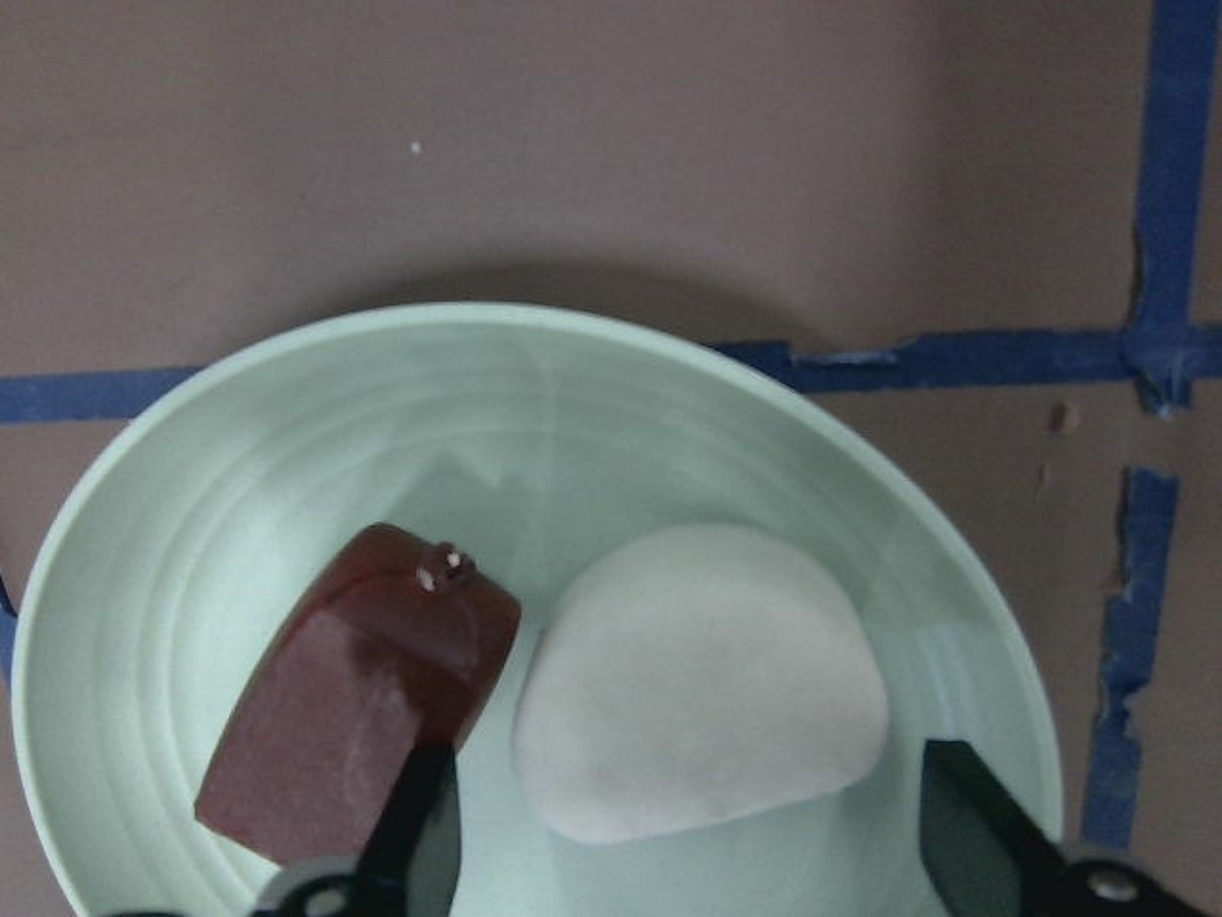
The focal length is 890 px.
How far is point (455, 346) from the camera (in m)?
0.15
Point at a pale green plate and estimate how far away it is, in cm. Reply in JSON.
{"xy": [573, 411], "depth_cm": 16.0}
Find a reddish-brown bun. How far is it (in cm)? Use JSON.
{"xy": [352, 715], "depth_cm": 14.4}
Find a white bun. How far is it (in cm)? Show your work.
Location: (699, 681)
Edge pixels: (516, 726), (862, 629)
Span in the image = sqrt((862 - 516)^2 + (726 - 629)^2) = 359 px
True span: about 6.9 cm
Depth = focal length * true span / span in the image = 890 * 6.9 / 359 = 17.1 cm
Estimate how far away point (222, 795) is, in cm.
14.8
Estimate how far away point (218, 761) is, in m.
0.15
